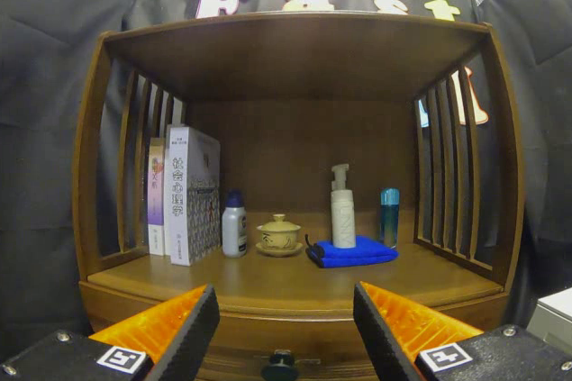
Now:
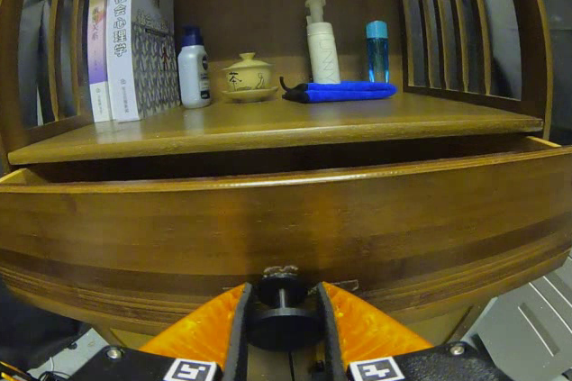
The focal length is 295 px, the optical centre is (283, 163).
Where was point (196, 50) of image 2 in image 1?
[238, 212]
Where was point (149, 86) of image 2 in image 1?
[198, 237]
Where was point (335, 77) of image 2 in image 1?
[351, 239]
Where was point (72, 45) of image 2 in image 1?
[135, 182]
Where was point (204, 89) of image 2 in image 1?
[242, 244]
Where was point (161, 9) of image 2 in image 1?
[210, 167]
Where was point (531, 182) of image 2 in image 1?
hidden
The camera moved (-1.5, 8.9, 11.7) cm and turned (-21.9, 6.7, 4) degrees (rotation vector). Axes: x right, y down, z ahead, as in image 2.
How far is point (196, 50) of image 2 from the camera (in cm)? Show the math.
Match in image 1: (238, 212)
Lens distortion: too large to triangulate
Depth by eye ≈ 37.3 cm
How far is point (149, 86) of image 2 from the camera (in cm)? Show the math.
Match in image 1: (198, 237)
Lens distortion: too large to triangulate
Depth by eye ≈ 35.5 cm
